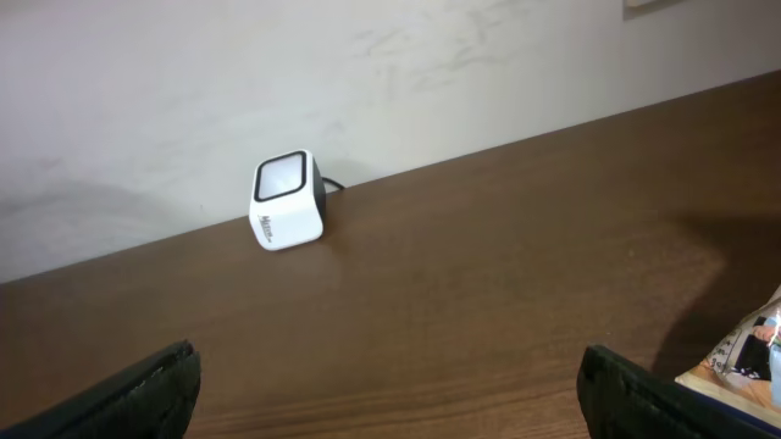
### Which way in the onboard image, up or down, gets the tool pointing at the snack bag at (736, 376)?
Down

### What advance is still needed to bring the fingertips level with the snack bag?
Approx. 3.1 inches

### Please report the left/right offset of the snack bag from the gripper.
Right 7.0 inches

